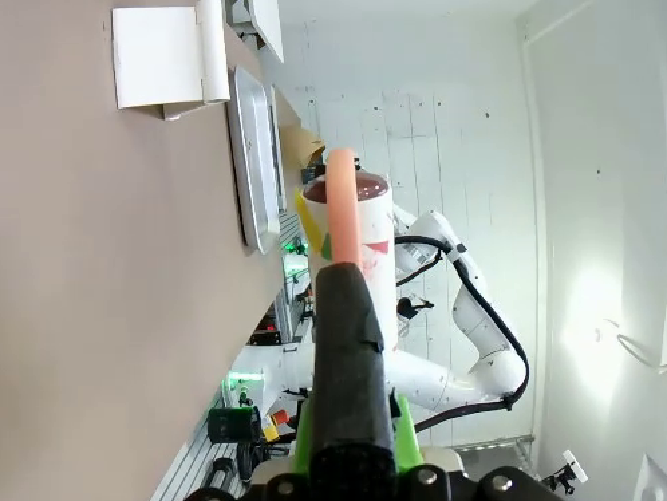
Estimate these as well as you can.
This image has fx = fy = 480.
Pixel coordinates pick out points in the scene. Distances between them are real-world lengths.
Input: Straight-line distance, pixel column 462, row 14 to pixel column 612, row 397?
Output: 356.7 centimeters
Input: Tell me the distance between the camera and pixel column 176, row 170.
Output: 56.4 centimeters
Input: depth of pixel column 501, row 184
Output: 442.1 centimeters
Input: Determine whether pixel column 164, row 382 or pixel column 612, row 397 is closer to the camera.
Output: pixel column 164, row 382
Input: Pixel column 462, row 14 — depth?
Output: 415.9 centimeters
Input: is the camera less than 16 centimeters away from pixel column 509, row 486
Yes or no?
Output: yes
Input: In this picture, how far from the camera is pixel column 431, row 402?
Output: 114.2 centimeters
